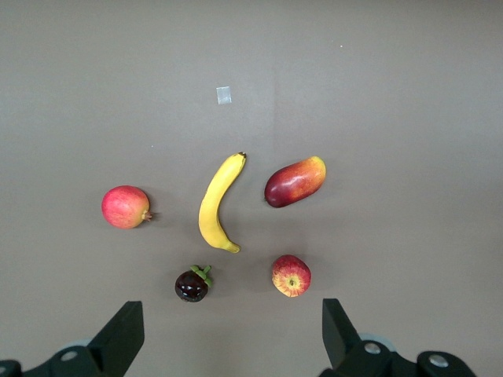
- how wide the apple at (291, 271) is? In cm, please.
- roughly 7 centimetres
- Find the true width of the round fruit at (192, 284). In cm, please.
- roughly 7 centimetres
